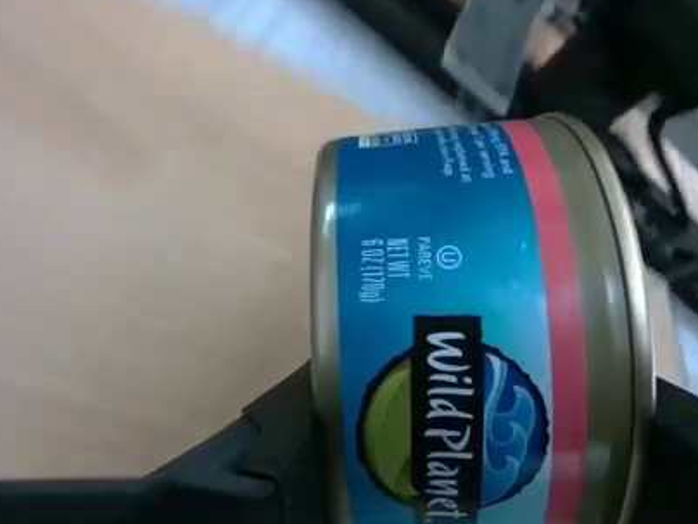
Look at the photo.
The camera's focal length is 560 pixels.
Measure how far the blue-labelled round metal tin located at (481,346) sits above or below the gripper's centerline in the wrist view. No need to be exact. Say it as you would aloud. up twenty-one millimetres
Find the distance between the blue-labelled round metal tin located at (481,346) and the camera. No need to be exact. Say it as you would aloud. seventy-three millimetres
